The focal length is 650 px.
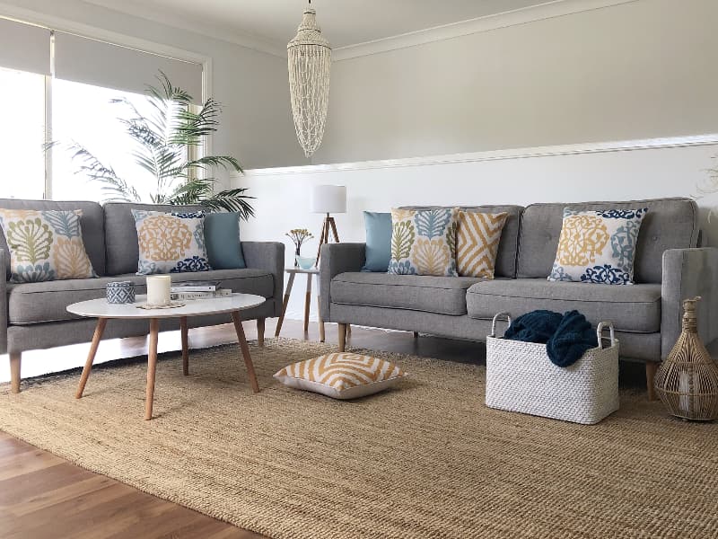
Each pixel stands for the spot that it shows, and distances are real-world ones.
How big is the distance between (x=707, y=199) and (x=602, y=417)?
1.78 m

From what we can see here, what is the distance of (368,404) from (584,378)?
35.1 inches

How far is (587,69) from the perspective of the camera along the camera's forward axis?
546 cm

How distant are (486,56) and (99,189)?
3618 mm

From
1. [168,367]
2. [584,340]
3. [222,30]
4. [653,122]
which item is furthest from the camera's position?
[222,30]

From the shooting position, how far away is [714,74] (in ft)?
16.0

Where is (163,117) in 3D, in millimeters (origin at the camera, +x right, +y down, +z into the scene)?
(-1647, -1283, 5508)

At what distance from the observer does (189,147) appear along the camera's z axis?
6.09 m

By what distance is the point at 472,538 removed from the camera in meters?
1.57

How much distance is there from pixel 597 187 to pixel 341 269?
169 cm

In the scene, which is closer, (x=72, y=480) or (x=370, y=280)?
(x=72, y=480)

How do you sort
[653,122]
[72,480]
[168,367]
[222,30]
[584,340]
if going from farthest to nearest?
[222,30], [653,122], [168,367], [584,340], [72,480]

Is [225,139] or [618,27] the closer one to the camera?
[618,27]

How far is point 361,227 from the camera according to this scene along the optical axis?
5.33 meters

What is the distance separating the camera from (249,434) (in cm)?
238

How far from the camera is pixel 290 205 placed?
5754 millimetres

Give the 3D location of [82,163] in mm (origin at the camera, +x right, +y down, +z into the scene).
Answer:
(-2203, -846, 5195)

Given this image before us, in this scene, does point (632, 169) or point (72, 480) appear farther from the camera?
point (632, 169)

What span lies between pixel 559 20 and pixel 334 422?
4445 millimetres

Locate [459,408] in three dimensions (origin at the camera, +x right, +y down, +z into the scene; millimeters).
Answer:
(426, 584, 2752)

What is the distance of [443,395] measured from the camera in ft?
9.71

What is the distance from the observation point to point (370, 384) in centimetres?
287

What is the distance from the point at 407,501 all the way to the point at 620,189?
2893mm
